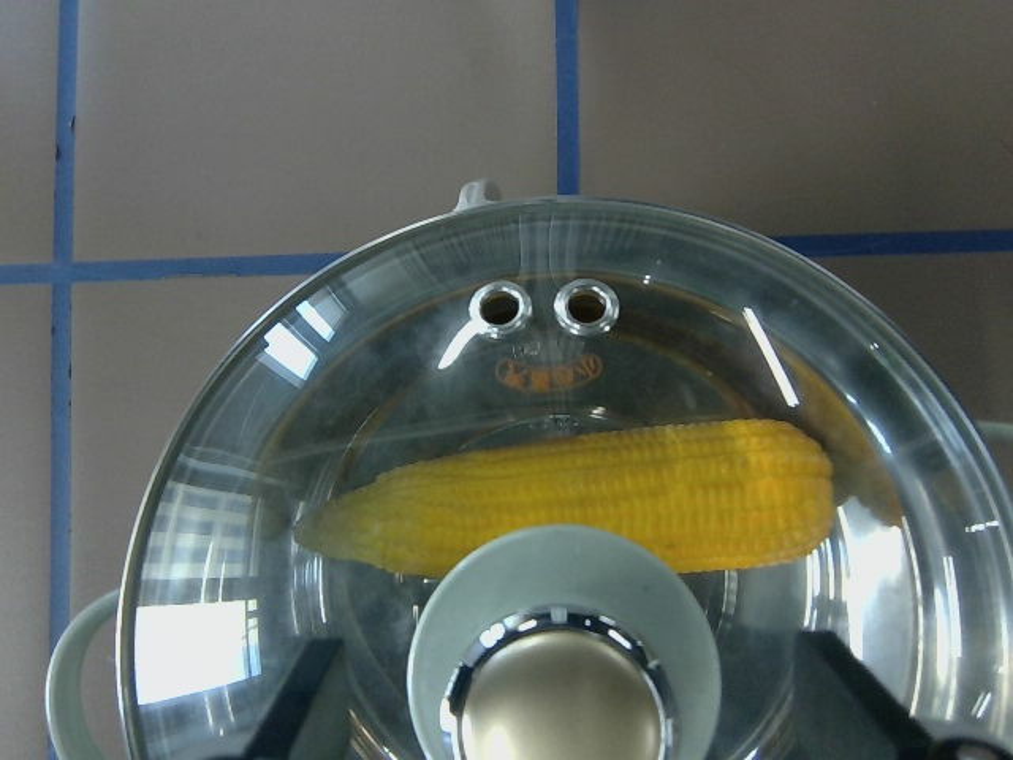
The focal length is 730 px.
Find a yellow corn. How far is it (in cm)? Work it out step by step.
Pixel: (730, 494)
Edges: (299, 526), (829, 487)
Apparent size = sqrt((829 - 299)^2 + (526 - 487)^2) = 531 px
True size ≈ 17.1 cm
Depth = focal length * true size / apparent size = 730 * 17.1 / 531 = 23.5 cm
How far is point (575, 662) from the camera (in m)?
0.137
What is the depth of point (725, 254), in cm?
20.2
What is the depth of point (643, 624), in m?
0.149
